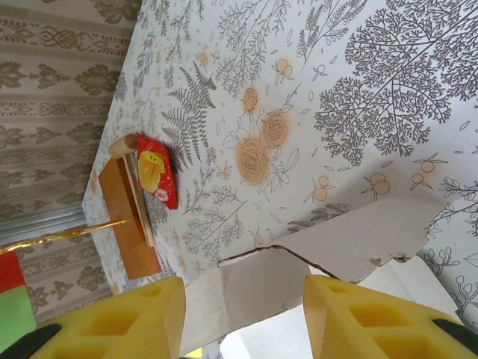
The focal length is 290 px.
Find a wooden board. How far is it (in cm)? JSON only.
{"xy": [140, 258], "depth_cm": 49.0}
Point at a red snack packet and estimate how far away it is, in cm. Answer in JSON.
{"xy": [157, 179], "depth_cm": 39.7}
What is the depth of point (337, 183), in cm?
21.7
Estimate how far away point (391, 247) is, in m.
0.126
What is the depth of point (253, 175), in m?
0.280
